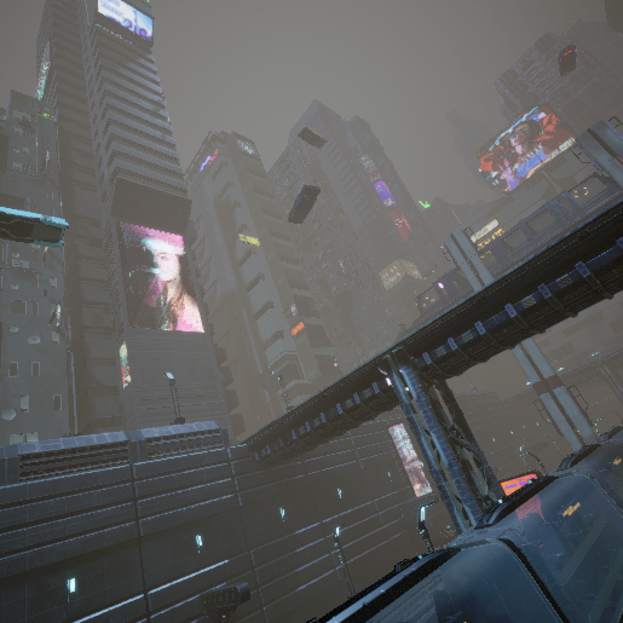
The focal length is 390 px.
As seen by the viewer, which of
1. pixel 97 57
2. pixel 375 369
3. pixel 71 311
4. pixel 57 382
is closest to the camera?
pixel 375 369

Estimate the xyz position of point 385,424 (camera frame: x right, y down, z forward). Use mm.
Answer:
(6967, 10754, 36999)

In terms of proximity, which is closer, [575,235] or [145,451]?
[575,235]

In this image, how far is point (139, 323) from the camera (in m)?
61.0

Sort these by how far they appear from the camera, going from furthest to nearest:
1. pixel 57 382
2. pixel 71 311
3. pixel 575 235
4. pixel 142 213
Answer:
pixel 142 213
pixel 71 311
pixel 57 382
pixel 575 235

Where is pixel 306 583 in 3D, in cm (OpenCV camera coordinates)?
(-33, 1663, 2356)

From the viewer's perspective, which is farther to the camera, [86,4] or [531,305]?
[86,4]

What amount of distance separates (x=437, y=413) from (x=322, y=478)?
1280cm

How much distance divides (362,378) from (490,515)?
9404 mm

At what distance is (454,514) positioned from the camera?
15994 mm

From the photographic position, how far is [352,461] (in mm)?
31636

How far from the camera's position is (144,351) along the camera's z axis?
37.2 metres

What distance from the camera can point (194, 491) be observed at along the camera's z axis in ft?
72.2

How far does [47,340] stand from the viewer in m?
33.3

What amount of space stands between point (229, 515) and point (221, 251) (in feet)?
207

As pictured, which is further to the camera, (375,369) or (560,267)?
(375,369)

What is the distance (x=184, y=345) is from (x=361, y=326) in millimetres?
44076

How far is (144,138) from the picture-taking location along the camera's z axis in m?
50.7

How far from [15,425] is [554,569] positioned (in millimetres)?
34112

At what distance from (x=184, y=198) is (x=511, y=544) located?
4887 cm

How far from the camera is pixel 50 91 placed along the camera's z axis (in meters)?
57.2

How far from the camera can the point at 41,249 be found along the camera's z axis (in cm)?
3752

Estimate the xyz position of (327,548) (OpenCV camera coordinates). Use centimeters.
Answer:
(100, 1575, 2565)
